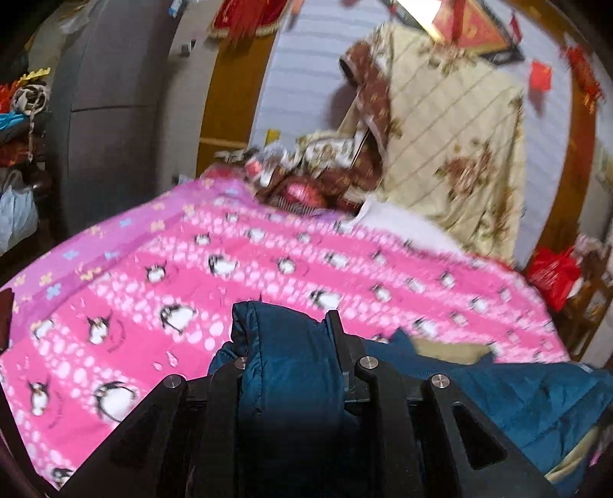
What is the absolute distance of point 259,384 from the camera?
0.08m

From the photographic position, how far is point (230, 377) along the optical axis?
7.7 cm

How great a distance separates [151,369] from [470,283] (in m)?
0.67

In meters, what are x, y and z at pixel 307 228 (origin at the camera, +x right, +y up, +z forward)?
(0.001, 0.074, 0.610)

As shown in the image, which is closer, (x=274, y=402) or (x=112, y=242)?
(x=274, y=402)

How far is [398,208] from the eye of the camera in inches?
28.83

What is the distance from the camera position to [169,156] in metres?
1.23

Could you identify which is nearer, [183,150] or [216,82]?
[216,82]

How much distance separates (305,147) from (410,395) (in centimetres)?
96.3

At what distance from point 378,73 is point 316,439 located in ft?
3.51

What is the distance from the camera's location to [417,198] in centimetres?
94.1

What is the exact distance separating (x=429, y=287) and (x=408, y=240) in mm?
142

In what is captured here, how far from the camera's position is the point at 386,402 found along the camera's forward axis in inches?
2.42

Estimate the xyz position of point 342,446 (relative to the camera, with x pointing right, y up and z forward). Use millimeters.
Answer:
(13, -66, 62)

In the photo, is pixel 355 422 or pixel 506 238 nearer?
pixel 355 422

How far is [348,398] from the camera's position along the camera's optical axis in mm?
73

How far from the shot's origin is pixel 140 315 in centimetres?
24.5

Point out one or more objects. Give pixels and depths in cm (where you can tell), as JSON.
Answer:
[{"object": "pink penguin-print cover", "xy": [230, 268], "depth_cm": 38.2}, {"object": "dark teal padded jacket", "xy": [517, 402]}, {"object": "grey fridge", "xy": [111, 115]}, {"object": "cream floral quilt", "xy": [452, 134], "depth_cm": 76.1}]
